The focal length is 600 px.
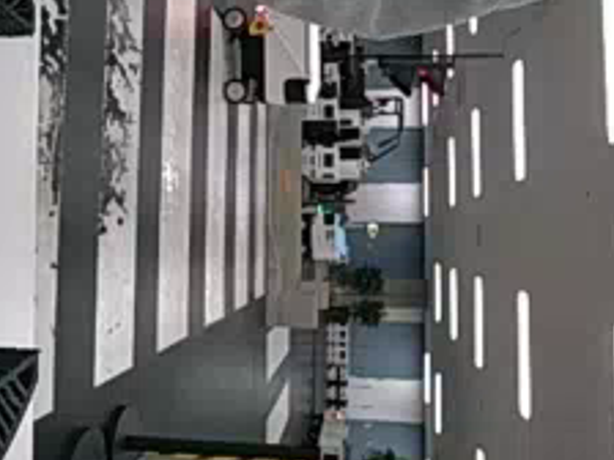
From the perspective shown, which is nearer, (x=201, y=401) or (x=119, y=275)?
(x=119, y=275)

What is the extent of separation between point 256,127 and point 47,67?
400.4 centimetres

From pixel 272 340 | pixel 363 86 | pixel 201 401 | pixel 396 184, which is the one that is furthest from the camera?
pixel 396 184

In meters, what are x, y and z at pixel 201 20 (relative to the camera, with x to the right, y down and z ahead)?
(-0.707, -1.403, 3.845)

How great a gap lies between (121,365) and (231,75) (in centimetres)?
280.4

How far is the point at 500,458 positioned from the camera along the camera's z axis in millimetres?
7313

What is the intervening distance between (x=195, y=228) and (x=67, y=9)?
1.908 metres

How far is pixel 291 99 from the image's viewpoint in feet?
14.682

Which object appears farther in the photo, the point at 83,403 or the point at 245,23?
the point at 245,23

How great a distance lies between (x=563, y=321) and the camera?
515.7 centimetres

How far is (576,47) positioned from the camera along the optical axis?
4.727m

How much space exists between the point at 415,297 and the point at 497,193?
648.9 centimetres

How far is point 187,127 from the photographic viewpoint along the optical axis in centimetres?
356.3

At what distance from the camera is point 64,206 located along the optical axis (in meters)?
2.092

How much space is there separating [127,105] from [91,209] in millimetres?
593

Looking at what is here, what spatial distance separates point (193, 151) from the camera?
3706mm

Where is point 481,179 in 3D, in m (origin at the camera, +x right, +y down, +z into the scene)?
(2.373, -0.714, 8.402)

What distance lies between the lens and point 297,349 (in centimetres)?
961.5

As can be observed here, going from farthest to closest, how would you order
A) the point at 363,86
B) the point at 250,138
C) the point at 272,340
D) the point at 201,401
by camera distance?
the point at 363,86 > the point at 272,340 > the point at 250,138 > the point at 201,401

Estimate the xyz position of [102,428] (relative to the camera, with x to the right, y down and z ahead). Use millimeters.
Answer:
(-857, 830, 2477)

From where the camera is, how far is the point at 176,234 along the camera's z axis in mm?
3399

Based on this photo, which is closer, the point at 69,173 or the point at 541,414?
the point at 69,173

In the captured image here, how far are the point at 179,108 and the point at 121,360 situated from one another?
58.85 inches
